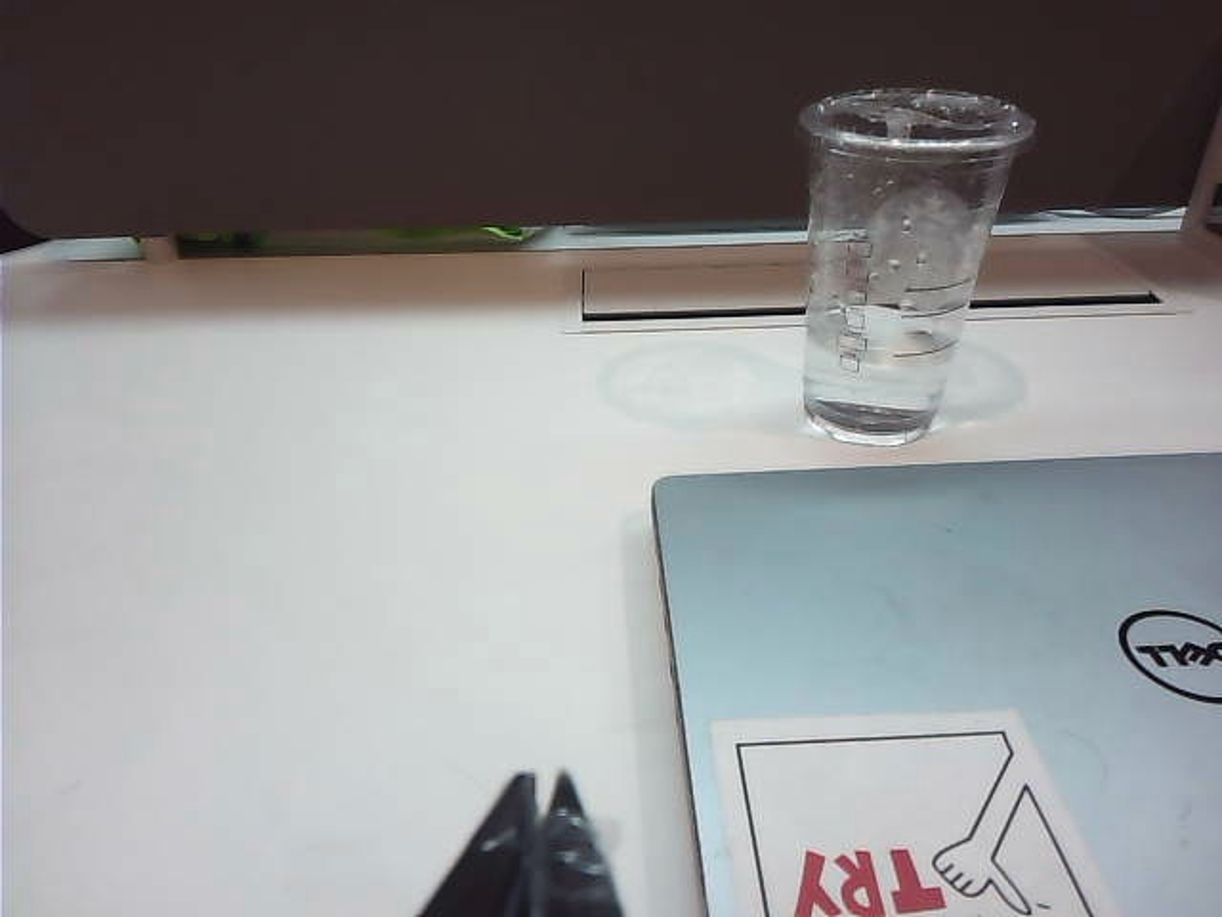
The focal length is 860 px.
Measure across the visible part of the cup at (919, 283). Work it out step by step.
Actual size: about 15.7 cm
Opposite edges: (917, 90), (921, 434)
Size in the image = sqrt((921 - 917)^2 + (434 - 90)^2) = 344 px
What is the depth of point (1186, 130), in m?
0.614
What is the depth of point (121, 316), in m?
0.577
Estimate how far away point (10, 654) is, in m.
0.313
